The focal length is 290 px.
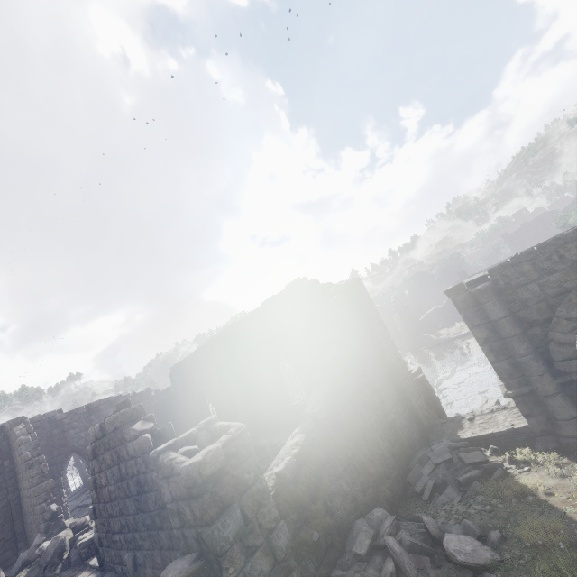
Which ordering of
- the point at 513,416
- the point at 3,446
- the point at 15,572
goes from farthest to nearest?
the point at 3,446 > the point at 15,572 > the point at 513,416

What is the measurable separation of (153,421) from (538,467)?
1067cm

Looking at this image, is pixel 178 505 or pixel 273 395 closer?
pixel 178 505

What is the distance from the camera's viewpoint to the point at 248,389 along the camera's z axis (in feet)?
60.3

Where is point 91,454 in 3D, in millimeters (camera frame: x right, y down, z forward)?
(-5708, 4820, 8359)

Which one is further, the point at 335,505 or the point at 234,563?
the point at 335,505

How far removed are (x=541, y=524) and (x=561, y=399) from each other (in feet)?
13.0

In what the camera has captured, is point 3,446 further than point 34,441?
Yes

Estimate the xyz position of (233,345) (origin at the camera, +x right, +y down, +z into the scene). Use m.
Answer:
(-3.55, 3.73, 18.78)

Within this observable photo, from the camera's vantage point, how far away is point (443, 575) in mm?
5445

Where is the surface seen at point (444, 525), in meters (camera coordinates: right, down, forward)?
(3.59, 5.43, 6.62)

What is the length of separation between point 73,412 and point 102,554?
47.6ft

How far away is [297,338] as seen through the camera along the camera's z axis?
1567cm

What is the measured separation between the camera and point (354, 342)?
1173 cm

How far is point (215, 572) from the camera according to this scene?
4.70 meters

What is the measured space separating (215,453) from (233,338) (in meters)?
13.6

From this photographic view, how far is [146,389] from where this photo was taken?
87.7 feet

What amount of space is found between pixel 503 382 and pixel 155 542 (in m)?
10.8

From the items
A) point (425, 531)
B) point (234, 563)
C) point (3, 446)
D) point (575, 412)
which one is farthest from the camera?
point (3, 446)

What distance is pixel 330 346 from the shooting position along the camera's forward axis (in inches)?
436

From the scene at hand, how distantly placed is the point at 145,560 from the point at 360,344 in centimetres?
917

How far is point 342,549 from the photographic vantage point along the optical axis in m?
6.56

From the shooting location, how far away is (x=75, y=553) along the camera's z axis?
10.6 metres
